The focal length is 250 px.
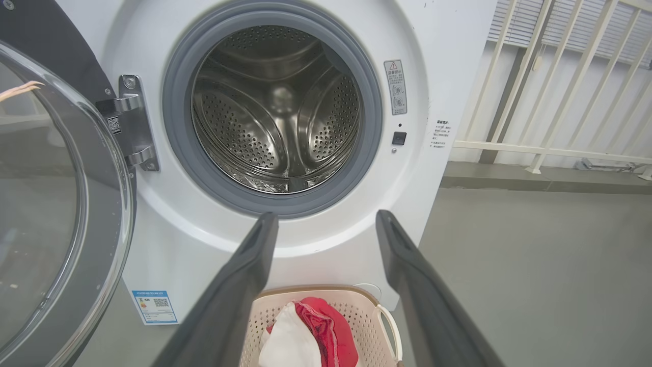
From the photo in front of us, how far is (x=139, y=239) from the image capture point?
41.0 cm

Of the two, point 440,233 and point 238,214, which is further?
point 440,233

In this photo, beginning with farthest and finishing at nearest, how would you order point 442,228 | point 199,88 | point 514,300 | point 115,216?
point 442,228 → point 514,300 → point 199,88 → point 115,216

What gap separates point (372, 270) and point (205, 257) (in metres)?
0.344

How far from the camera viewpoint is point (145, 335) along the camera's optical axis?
0.518 meters

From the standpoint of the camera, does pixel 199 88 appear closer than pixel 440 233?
Yes

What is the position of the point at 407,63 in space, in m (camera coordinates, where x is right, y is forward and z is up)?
(0.118, 0.359, 0.194)

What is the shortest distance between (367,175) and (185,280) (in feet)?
1.298

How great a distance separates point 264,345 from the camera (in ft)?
1.605

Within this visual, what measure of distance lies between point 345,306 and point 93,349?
0.531 metres

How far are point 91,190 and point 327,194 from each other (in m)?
0.331

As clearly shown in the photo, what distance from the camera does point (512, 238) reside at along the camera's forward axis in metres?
1.129

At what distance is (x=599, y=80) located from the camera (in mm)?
1158

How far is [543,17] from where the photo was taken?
3.374 ft

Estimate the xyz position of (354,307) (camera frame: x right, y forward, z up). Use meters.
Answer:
(0.064, 0.574, -0.260)

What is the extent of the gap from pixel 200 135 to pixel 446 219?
1119mm

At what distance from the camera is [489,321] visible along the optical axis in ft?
2.325

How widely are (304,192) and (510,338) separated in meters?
0.714

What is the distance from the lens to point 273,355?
47.7 cm

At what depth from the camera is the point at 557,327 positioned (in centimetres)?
72.1

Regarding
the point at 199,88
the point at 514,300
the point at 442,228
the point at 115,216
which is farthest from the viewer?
the point at 442,228

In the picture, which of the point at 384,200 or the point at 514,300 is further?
the point at 514,300

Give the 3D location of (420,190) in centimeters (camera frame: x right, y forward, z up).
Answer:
(17.5, 46.2, 0.9)
